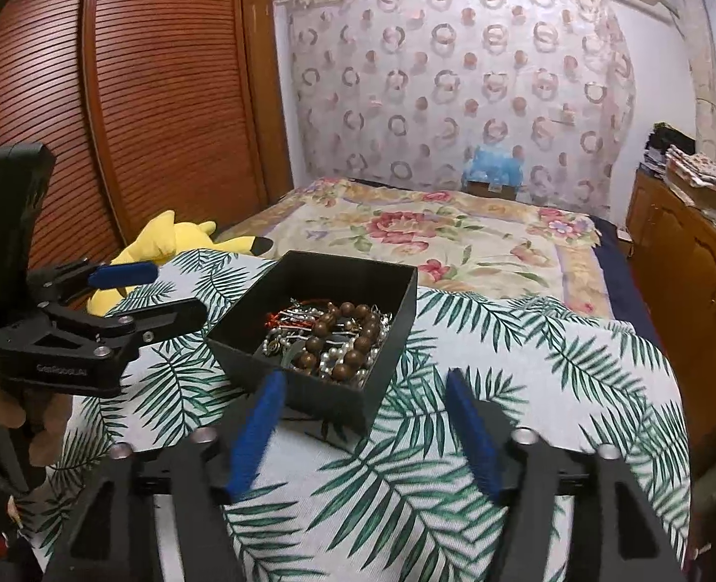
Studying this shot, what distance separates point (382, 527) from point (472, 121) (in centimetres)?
203.9

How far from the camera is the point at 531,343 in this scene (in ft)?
0.795

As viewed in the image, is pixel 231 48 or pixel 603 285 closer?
pixel 603 285

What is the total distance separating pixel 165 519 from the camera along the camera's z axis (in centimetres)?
14.0

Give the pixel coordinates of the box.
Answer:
(391, 356)

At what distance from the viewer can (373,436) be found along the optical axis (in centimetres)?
19.6

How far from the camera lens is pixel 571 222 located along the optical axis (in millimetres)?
1035

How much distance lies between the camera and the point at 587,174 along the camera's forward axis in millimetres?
1421

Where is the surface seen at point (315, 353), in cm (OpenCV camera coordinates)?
(-3.2, 4.7, 23.0)

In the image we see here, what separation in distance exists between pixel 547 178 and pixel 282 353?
1980 mm

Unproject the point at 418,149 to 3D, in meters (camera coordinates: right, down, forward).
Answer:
(0.398, -0.941, 1.876)

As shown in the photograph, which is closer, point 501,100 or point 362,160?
point 501,100

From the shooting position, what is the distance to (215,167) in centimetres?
107.7

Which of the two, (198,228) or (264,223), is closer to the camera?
(198,228)

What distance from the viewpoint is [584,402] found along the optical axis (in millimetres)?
184

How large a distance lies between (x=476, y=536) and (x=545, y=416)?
10.4 cm

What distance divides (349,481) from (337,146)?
225.7cm

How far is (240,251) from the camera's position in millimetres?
771
